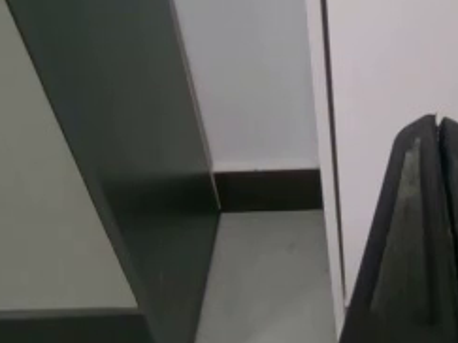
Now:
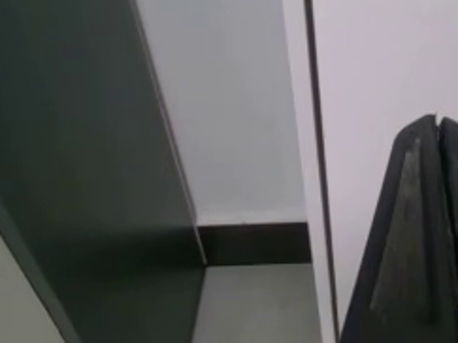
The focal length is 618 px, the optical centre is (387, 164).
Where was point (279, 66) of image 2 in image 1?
[289, 21]
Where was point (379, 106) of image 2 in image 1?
[375, 15]
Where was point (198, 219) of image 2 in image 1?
[214, 166]
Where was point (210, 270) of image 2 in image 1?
[224, 216]
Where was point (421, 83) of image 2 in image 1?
out of view
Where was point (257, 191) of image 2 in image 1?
[268, 140]
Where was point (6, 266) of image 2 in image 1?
[65, 166]
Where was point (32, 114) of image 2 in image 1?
[86, 38]
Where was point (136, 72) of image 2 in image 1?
[164, 23]
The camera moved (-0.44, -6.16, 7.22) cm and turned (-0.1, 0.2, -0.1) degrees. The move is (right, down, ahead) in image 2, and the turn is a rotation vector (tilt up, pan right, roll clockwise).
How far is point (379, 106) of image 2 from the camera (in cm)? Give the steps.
Same point in image 1: (375, 15)
Lens distortion: small
Without the rotation = (375, 15) rotated by (0.1, -0.2, 0.1) degrees = (373, 14)
Parallax in y = 14 - 106 = -92 px
Pixels from centre = 14 - 164 = -150 px
Depth = (focal length * move down - pixels from centre * move ahead) / parallax = (618 * (-6.16) - (-150) * 7.22) / (-92) = (-3806.88 - (-1083)) / (-92) = -2723.88 / (-92) = 29.6 cm
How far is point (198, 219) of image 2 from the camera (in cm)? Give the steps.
Same point in image 1: (214, 166)
Lens distortion: small
Without the rotation = (214, 166) rotated by (0.1, -0.2, 0.1) degrees = (212, 165)
Parallax in y = 165 - 219 = -54 px
Pixels from centre = 165 - 164 = 1 px
Depth = (focal length * move down - pixels from centre * move ahead) / parallax = (618 * (-6.16) - 1 * 7.22) / (-54) = (-3806.88 - 7.22) / (-54) = -3814.1 / (-54) = 70.6 cm
